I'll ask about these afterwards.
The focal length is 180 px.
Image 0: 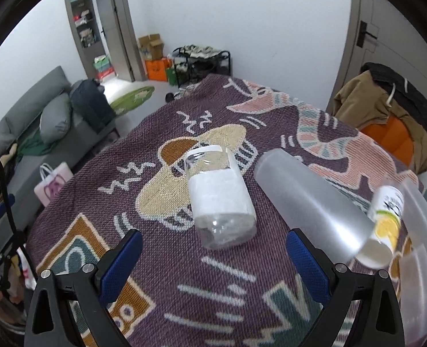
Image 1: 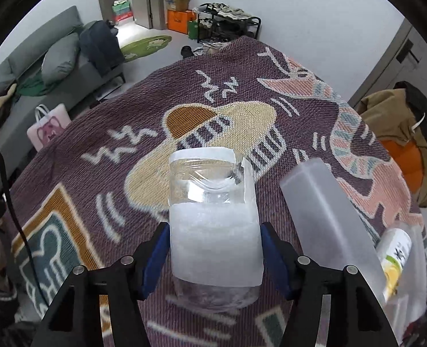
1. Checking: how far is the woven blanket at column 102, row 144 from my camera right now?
18.9 cm or so.
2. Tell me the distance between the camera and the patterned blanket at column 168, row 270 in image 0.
17.6 cm.
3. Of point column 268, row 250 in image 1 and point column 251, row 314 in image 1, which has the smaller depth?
Point column 268, row 250 in image 1, by the look of it.
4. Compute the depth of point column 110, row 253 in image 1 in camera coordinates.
That's 14.7 cm.
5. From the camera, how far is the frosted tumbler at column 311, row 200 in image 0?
15.4 cm from the camera.
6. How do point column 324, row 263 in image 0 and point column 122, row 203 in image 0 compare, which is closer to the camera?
Point column 324, row 263 in image 0 is closer.
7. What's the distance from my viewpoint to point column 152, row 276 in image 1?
The camera is 7.0 cm from point column 152, row 276 in image 1.
